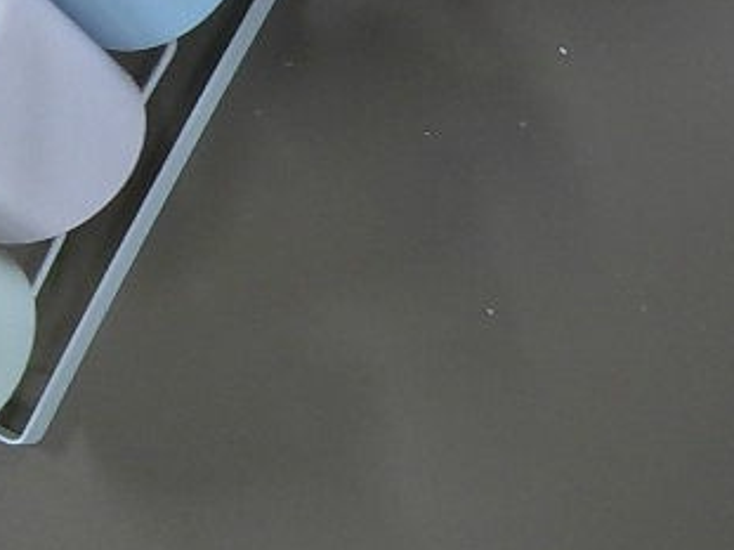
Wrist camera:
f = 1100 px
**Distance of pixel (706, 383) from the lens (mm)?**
About 407 mm.

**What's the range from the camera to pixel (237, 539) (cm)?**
About 43.4 cm.

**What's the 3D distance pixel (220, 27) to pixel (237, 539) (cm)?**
About 20.5 cm.

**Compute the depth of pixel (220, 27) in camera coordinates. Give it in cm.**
About 45.9 cm.

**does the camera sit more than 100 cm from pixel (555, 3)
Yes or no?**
No.

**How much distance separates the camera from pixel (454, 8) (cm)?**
About 44.5 cm.

